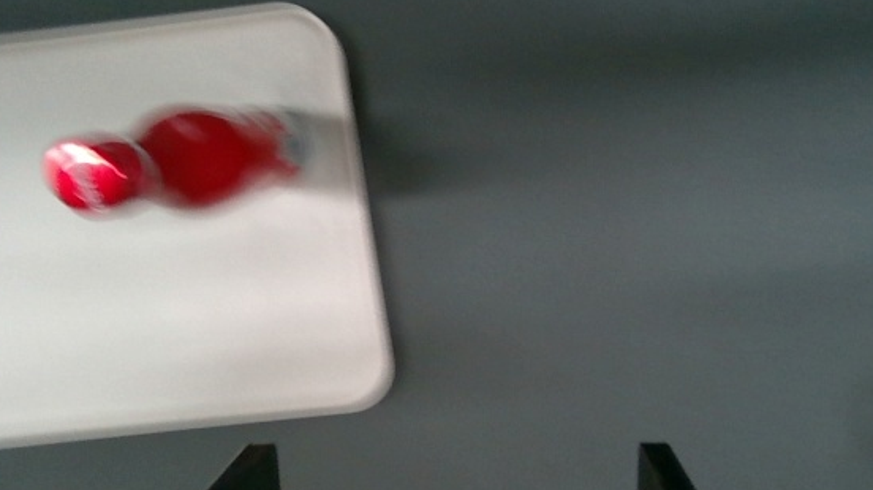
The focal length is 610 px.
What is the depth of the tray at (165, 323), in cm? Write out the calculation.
Physical span ≈ 27.4 cm
Edge pixels: (145, 19), (187, 428)
Span in the image = sqrt((187 - 145)^2 + (428 - 19)^2) = 411 px
Distance from the camera = focal length * physical span / span in the image = 610 * 27.4 / 411 = 40.7 cm
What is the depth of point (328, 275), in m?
0.40
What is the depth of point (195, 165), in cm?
26.7
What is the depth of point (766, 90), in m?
0.39
